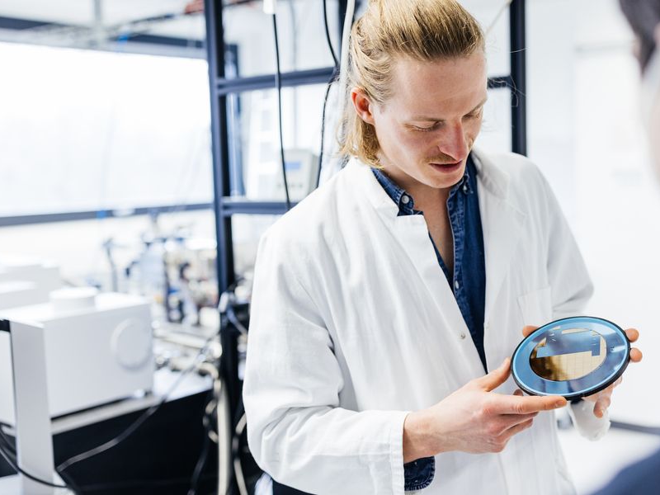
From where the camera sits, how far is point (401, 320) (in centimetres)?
105

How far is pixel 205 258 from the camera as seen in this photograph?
230cm

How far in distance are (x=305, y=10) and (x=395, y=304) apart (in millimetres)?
3327

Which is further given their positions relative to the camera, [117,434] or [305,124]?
[305,124]

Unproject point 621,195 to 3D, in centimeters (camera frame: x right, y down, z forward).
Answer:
(135, -24, 301)

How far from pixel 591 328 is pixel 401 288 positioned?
0.96 ft

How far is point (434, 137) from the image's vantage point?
1017 millimetres

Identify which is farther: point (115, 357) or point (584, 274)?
point (115, 357)

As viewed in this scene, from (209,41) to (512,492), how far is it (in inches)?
55.8

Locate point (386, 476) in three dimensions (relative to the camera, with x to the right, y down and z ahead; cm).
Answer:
(8, 34, 97)

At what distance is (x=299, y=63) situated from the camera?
4.22 m

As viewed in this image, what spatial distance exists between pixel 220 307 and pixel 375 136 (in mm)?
920

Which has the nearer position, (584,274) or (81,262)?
(584,274)

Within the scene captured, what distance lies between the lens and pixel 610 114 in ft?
9.82

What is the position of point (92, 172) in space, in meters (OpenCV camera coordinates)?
(-1.38, -0.44, 3.87)

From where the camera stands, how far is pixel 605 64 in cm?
297

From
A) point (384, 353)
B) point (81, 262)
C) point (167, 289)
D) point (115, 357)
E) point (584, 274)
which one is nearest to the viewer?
point (384, 353)

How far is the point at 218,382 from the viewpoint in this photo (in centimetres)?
198

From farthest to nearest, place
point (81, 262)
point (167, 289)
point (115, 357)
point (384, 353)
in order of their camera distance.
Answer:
point (81, 262)
point (167, 289)
point (115, 357)
point (384, 353)

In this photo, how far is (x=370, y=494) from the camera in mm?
1015

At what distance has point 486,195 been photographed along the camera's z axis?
1158mm

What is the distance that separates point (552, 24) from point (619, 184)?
2.69 feet

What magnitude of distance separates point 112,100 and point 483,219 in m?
3.23
